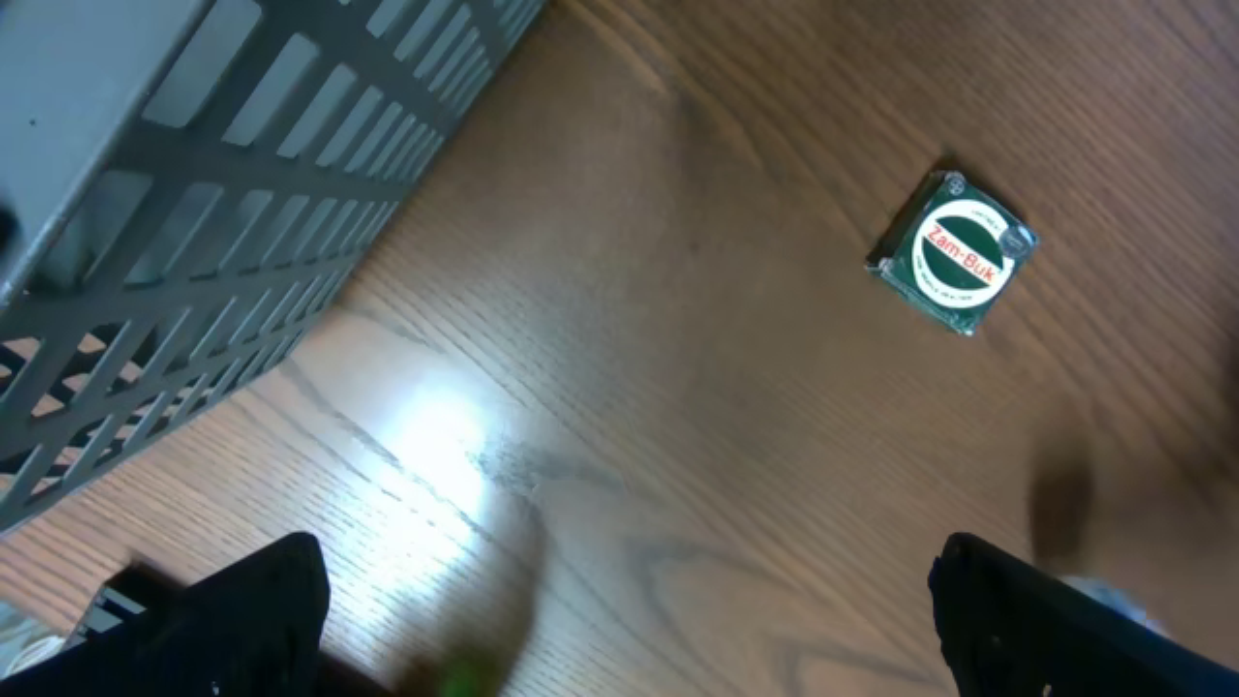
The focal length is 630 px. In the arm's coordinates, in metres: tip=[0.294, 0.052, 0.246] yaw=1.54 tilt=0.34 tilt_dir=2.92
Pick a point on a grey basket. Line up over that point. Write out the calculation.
Grey basket: pixel (204, 194)
Spot straight below the gripper: (590, 353)
Gap right in the picture ≈ -0.092 m
Gap up in the picture ≈ 0.061 m
Picture right, in the arm's axes = (cos(yaw), sin(yaw)) = (cos(1.54), sin(1.54)) = (0.031, 1.000)
Picture up, in the arm's axes = (-sin(yaw), cos(yaw)) = (-1.000, 0.031)
Move = gap right × picture right + gap up × picture up = -0.092 × (0.031, 1.000) + 0.061 × (-1.000, 0.031) = (-0.064, -0.090) m
Goal = tip + move = (0.294, 0.052) + (-0.064, -0.090) = (0.230, -0.038) m
Length of the move = √((-0.064)² + (-0.090)²) = 0.110 m
Lined up already (within 0.02 m)? 0.110 ≥ 0.02, so no
